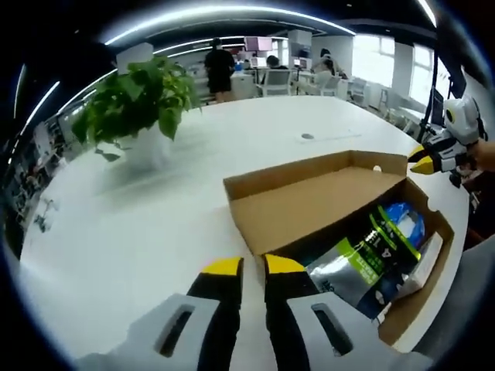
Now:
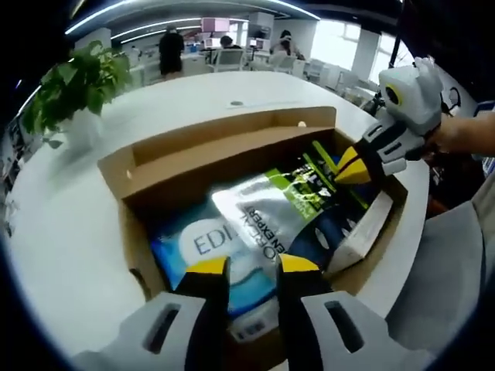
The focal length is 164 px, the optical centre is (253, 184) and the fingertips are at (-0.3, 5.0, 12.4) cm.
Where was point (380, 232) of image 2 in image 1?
[433, 269]
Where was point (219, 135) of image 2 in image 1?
[306, 176]
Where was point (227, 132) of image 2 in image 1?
[314, 172]
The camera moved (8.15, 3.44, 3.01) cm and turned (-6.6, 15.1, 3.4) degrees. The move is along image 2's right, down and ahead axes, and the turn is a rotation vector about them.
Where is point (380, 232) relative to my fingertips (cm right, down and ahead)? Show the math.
Same point in image 1: (433, 269)
Lens distortion: too large to triangulate
Estimated depth ≈ 14.1 cm
Right of the camera ≈ 14.7 cm
Down from the camera ≈ 5.6 cm
Offset = (right, down, depth) - fingertips = (14.7, 5.6, 14.1) - (-0.3, 5.0, 12.4) = (15.0, 0.6, 1.7) cm
Between the fingers? no
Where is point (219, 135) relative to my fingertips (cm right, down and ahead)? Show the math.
Same point in image 1: (306, 176)
Lens distortion: too large to triangulate
Estimated depth ≈ 28.9 cm
Right of the camera ≈ -6.4 cm
Down from the camera ≈ -9.0 cm
Offset = (right, down, depth) - fingertips = (-6.4, -9.0, 28.9) - (-0.3, 5.0, 12.4) = (-6.1, -14.0, 16.5) cm
Between the fingers? no
